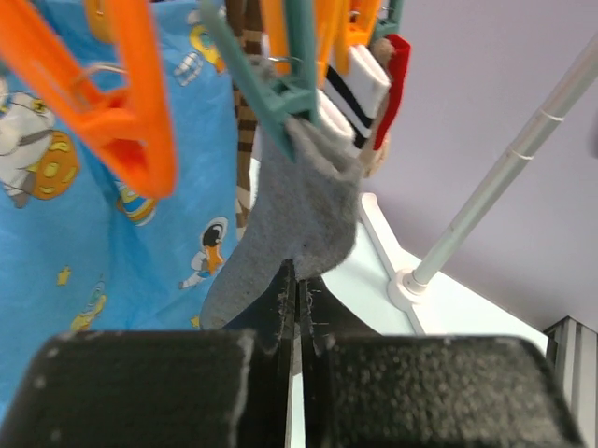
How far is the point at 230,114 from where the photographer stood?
272 millimetres

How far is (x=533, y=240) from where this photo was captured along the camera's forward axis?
504mm

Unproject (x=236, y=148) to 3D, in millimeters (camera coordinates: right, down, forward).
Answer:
(-52, -60, 298)

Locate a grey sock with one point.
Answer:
[299, 206]

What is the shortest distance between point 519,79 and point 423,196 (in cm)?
20.5

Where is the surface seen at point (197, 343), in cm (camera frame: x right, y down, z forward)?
(-1.0, 1.1, 3.4)

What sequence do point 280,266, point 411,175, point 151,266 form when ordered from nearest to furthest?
1. point 280,266
2. point 151,266
3. point 411,175

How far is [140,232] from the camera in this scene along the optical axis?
10.32 inches

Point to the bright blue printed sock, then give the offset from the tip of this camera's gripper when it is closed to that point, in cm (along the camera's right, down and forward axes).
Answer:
(113, 243), offset (-13.6, -0.3, 11.8)

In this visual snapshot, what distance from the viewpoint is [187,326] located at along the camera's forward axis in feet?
1.146

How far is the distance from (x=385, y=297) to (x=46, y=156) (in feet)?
1.410

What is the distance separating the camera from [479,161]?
1.599 feet

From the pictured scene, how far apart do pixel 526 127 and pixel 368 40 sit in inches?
7.12

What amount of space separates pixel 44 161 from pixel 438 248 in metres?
0.391

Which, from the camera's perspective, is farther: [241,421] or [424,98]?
[424,98]

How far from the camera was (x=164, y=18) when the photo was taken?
0.202 metres

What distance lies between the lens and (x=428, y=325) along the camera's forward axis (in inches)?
18.22

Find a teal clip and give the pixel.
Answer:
(272, 89)

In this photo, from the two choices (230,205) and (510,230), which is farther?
(510,230)

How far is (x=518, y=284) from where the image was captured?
0.555 m
